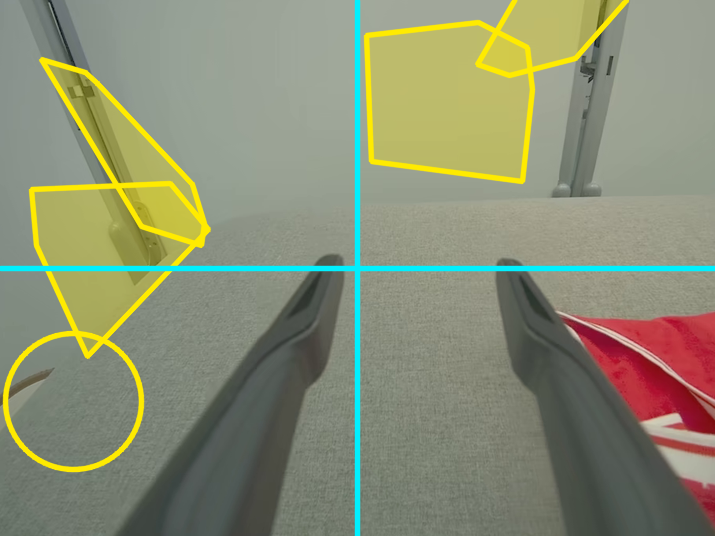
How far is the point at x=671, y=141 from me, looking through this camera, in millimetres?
718 mm.
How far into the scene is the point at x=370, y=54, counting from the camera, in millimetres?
717 mm.
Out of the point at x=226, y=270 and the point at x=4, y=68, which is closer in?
The point at x=226, y=270.
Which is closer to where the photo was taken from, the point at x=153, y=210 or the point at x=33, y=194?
The point at x=33, y=194.
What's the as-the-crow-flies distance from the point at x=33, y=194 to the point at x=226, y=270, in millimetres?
471 mm.
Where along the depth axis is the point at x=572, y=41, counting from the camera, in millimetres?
655 mm.
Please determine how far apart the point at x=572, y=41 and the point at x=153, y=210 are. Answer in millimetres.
979 mm.
